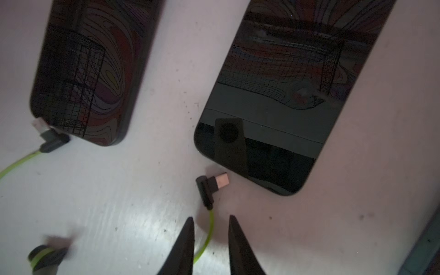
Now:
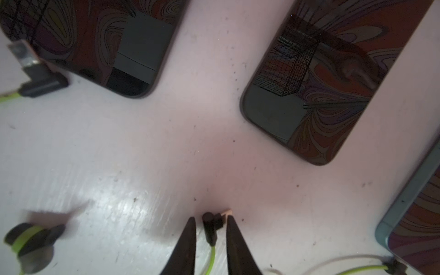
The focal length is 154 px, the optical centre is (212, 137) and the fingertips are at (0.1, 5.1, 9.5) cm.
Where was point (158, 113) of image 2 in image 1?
[129, 154]
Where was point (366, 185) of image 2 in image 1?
[366, 217]
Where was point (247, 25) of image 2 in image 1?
[195, 71]
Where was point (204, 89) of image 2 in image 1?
[164, 130]
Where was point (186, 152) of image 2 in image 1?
[154, 186]
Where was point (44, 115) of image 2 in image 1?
[55, 164]
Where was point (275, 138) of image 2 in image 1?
[235, 171]
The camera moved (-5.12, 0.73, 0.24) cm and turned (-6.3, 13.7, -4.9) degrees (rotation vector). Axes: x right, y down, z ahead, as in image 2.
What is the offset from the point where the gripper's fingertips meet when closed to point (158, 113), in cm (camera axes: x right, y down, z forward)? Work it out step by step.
In image 1: (129, 154)
Lens distortion: small
Corrected for the turn = (129, 154) rotated by (6.3, -13.7, 4.9) degrees = (73, 128)
Disparity in x = 73 - 158 = -85 px
Pixels from centre = 73 - 212 = -139 px
Depth = (focal length × move right - pixels from centre × move ahead) / disparity = (154 × (-5.12) - (-139) × 0.24) / (-85) = (-788.48 - (-33.36)) / (-85) = -755.12 / (-85) = 8.9 cm
Right of the camera = (x - centre x) × depth / focal length = (158 - 212) × 8.9 / 154 = -3.1 cm
Down from the camera = (y - centre y) × depth / focal length = (113 - 137) × 8.9 / 154 = -1.4 cm
Offset = (right, down, depth) - fingertips = (-3.1, -1.4, 8.9) - (0.1, 5.1, 9.5) = (-3.2, -6.5, -0.6) cm
Between the fingers? no
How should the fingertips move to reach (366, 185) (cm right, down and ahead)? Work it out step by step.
In image 1: (366, 217)
Lens distortion: small
Corrected for the turn = (366, 217) rotated by (6.3, -13.7, 4.9) degrees = (296, 194)
Disparity in x = 296 - 366 = -70 px
Pixels from centre = 296 - 212 = 84 px
Depth = (focal length × move right - pixels from centre × move ahead) / disparity = (154 × (-5.12) - 84 × 0.24) / (-70) = (-788.48 - 20.16) / (-70) = -808.64 / (-70) = 11.6 cm
Right of the camera ≈ 11.6 cm
Down from the camera ≈ 3.3 cm
Offset = (right, down, depth) - fingertips = (11.6, 3.3, 11.6) - (0.1, 5.1, 9.5) = (11.5, -1.8, 2.1) cm
Between the fingers? no
